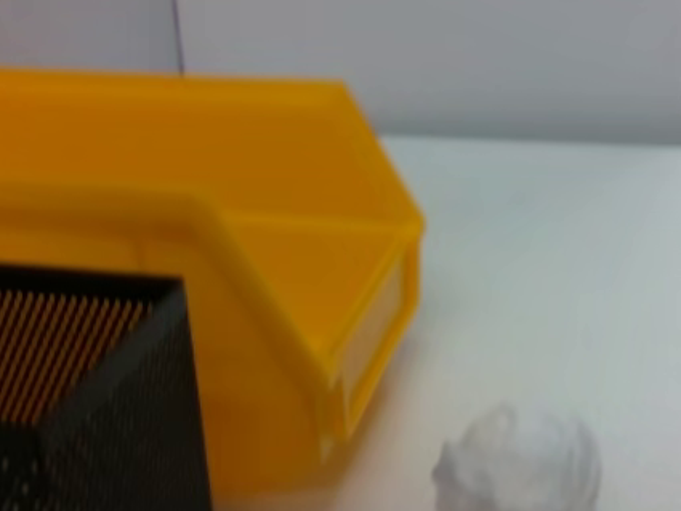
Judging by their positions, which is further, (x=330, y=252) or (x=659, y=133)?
(x=659, y=133)

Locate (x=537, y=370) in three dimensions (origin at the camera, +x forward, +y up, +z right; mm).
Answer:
(411, -49, 83)

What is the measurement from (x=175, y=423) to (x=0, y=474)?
2.33 inches

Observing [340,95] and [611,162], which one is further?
[611,162]

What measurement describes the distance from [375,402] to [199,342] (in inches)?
4.36

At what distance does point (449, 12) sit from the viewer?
0.731 m

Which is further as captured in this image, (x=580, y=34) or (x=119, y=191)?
(x=580, y=34)

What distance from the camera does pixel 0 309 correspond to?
268 mm

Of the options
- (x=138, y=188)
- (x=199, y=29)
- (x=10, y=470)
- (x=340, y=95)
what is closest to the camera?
(x=10, y=470)

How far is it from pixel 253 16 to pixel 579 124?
26.5 cm

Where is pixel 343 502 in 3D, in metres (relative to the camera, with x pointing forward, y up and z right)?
(0.334, -0.085, 0.001)

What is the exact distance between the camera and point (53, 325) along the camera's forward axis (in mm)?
265

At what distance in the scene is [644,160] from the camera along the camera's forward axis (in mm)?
665

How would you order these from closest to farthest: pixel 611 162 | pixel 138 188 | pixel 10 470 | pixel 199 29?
pixel 10 470
pixel 138 188
pixel 611 162
pixel 199 29

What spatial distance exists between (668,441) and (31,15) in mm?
451

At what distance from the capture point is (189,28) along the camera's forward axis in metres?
0.792

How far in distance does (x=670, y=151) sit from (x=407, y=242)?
0.359 metres

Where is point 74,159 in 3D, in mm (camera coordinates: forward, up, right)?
(438, 43, -119)

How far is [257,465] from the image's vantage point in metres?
0.324

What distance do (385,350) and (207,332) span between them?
8.8 centimetres

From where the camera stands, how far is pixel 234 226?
42.5 centimetres

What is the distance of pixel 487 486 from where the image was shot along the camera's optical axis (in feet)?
0.905

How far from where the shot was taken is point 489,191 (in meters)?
0.621
